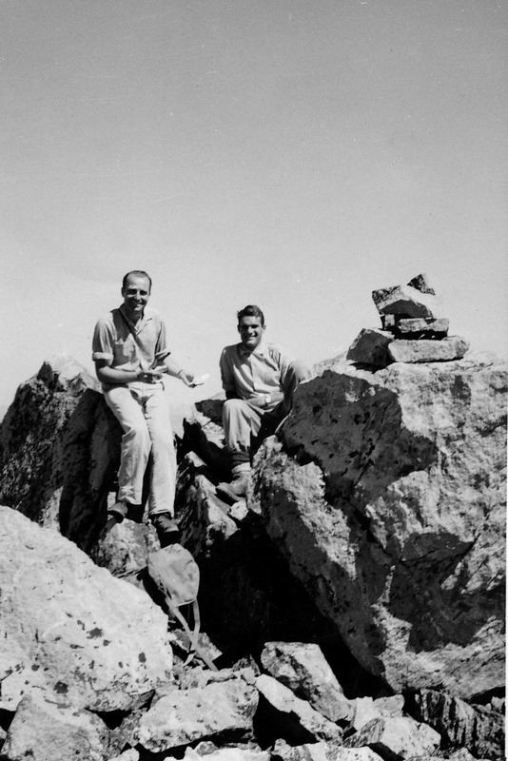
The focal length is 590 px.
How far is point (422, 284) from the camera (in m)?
7.455
